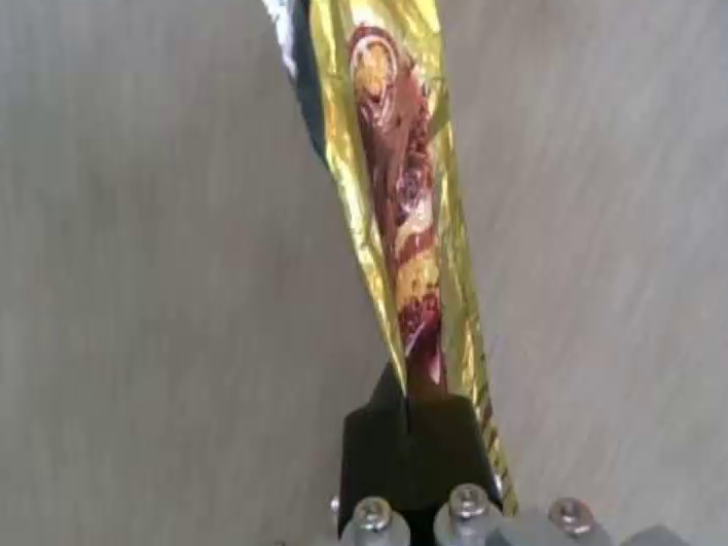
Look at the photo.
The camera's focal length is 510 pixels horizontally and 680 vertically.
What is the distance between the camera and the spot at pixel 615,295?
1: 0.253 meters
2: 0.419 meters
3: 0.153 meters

1

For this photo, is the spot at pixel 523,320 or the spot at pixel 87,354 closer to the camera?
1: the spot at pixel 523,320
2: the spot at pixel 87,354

2

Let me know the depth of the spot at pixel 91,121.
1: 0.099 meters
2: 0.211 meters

2

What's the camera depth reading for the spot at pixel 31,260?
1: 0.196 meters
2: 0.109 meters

1

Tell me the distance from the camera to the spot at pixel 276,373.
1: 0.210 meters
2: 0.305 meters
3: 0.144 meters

1

